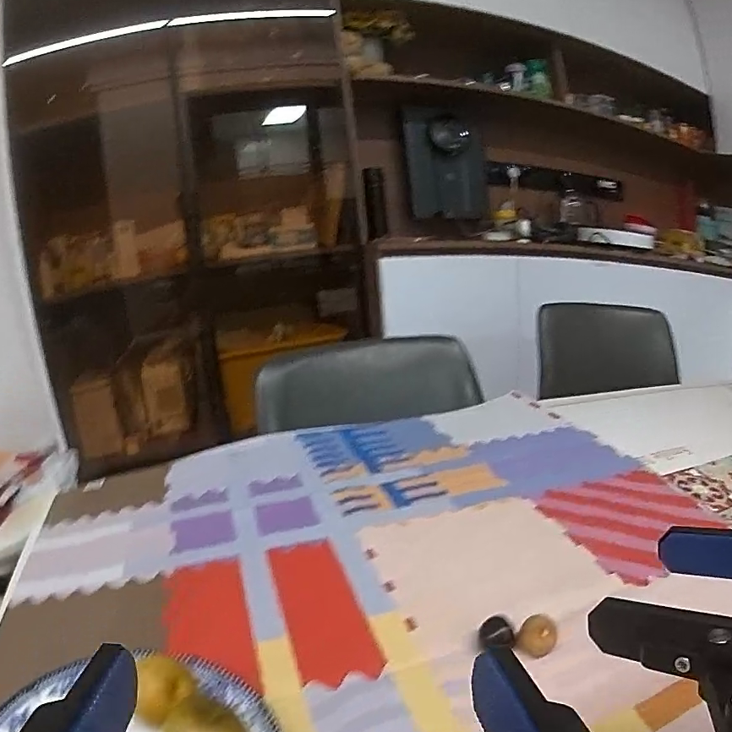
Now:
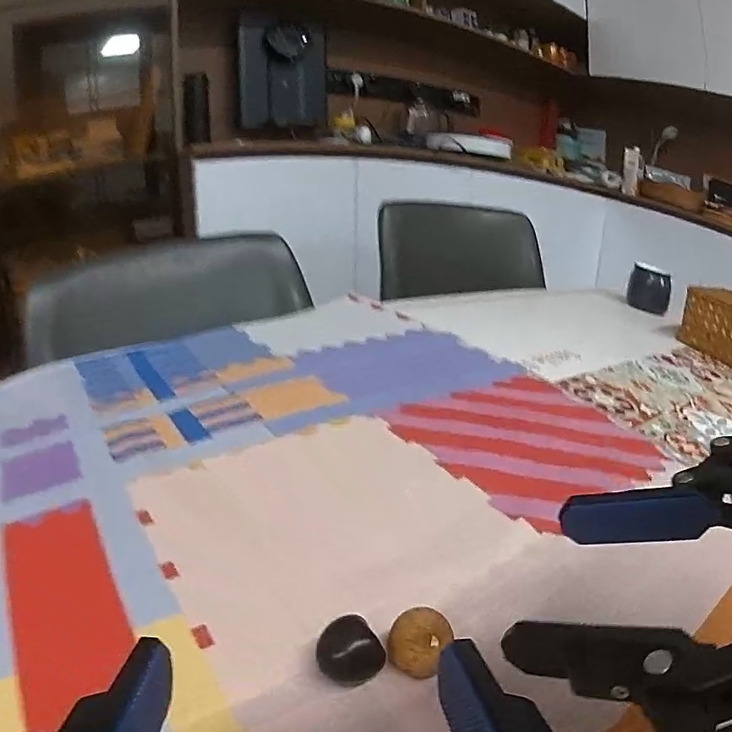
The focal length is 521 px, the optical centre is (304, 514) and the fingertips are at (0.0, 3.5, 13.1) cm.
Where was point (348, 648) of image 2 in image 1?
[495, 633]
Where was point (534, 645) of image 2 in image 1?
[613, 626]
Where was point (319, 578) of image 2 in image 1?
[484, 596]
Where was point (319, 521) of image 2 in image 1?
[485, 565]
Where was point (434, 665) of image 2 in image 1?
[544, 648]
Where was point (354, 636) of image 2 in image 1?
[499, 626]
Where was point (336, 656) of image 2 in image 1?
[489, 637]
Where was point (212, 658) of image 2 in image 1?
[416, 634]
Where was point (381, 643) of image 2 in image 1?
[514, 631]
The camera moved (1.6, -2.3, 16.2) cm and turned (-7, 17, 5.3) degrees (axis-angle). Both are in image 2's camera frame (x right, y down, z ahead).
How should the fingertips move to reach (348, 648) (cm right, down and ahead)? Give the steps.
Same point in image 1: (495, 633)
Lens distortion: noticeable, but triangulation still works here
With the camera's turn undone = (495, 633) rotated by (7, -17, -5.3) degrees = (337, 552)
Parallax in y = 552 − 648 = -96 px
Pixels from centre = 552 − 514 = 38 px
Depth = (focal length × move down − pixels from centre × move ahead) / parallax = (521 × (-2.3) − 38 × 16.2) / (-96) = (-1198.3 − 615.6) / (-96) = -1813.9 / (-96) = 18.9 cm
Right of the camera = (x − centre x) × depth / focal length = (348 − 304) × 18.9 / 521 = 1.6 cm
Down from the camera = (y − centre y) × depth / focal length = (648 − 514) × 18.9 / 521 = 4.9 cm
From the fingertips = (right, down, depth) − fingertips = (1.6, 4.9, 18.9) − (0.0, 3.5, 13.1) = (1.6, 1.4, 5.8) cm
Between the fingers? no
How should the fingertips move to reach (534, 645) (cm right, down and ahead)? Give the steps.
Same point in image 1: (613, 626)
Lens distortion: too large to triangulate
Estimated depth ≈ 12.1 cm
Right of the camera ≈ 5.9 cm
Down from the camera ≈ 3.3 cm
From the fingertips = (right, down, depth) − fingertips = (5.9, 3.3, 12.1) − (0.0, 3.5, 13.1) = (5.9, -0.2, -1.0) cm
Between the fingers? no
